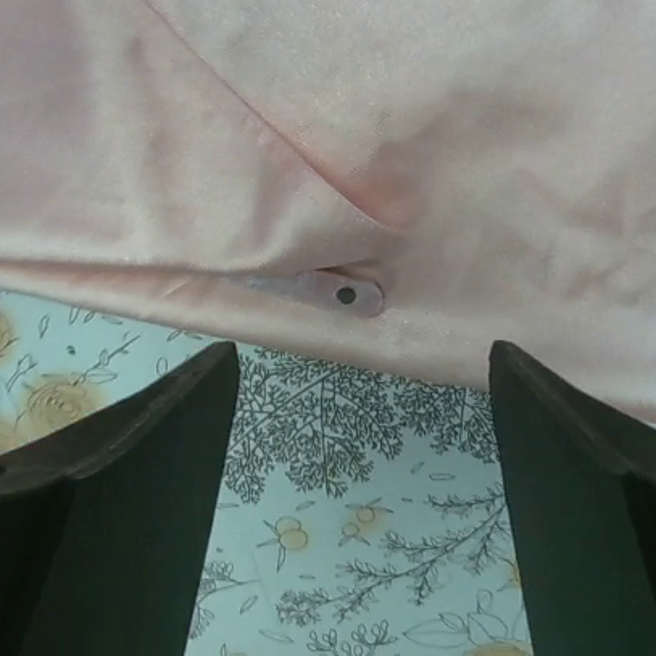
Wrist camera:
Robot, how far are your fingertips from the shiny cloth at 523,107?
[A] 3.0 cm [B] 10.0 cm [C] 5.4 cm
B
